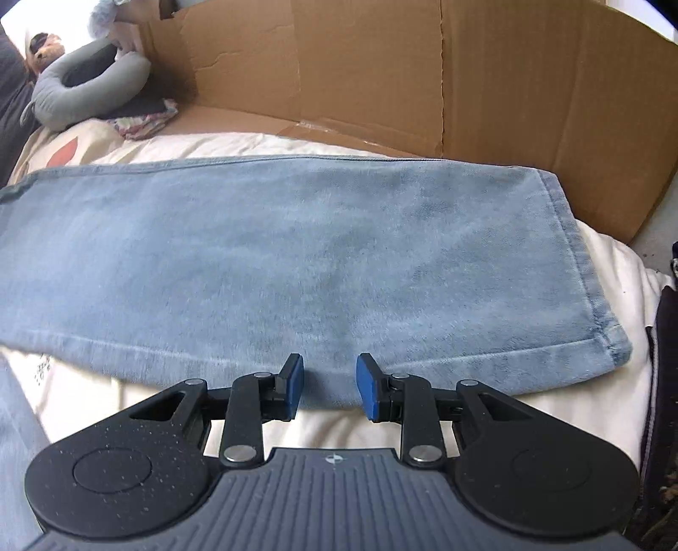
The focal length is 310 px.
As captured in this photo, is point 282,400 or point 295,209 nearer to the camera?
point 282,400

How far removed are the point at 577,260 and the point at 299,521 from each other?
0.226 m

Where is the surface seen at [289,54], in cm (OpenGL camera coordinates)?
(-5.9, 29.7, -31.9)

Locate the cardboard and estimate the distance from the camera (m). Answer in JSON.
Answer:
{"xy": [509, 85], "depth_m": 0.190}

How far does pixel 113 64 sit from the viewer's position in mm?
376

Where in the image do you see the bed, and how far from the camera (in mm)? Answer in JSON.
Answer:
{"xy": [602, 271], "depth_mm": 179}

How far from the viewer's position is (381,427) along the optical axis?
5.67 inches

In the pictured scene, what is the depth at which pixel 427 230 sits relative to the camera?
21.3 centimetres

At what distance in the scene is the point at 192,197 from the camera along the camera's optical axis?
0.263m

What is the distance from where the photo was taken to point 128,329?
182 millimetres

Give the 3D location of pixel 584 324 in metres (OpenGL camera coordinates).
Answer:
(0.151, -0.022, -0.147)

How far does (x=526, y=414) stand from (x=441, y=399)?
2.7 cm

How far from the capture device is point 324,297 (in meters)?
0.188

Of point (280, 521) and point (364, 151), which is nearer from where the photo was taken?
point (280, 521)

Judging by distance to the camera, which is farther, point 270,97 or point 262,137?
point 270,97

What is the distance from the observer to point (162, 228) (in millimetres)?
241

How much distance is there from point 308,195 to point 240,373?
149 millimetres

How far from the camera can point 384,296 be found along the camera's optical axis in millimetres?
184

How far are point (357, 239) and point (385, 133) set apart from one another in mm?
181
